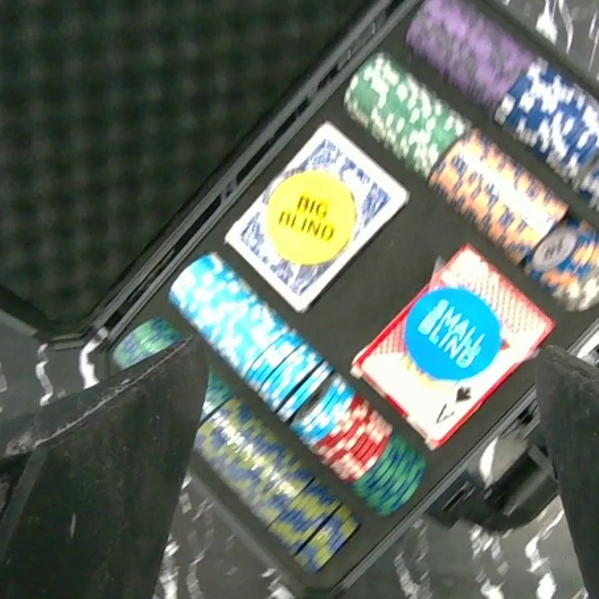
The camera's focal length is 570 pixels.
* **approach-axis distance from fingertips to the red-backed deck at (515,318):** 10.1 centimetres
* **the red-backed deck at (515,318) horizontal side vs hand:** right
